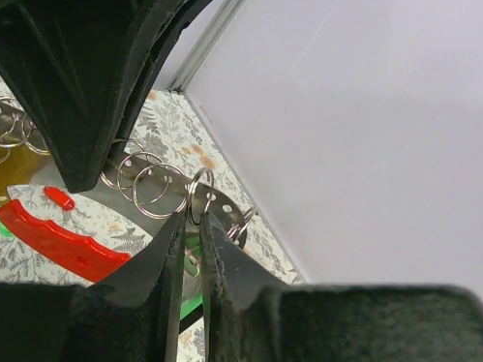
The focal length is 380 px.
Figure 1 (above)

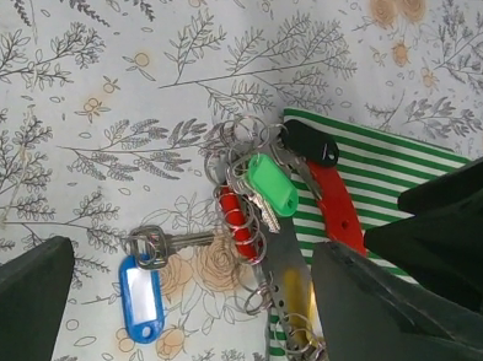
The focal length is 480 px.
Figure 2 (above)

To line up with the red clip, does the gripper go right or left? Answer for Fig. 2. right
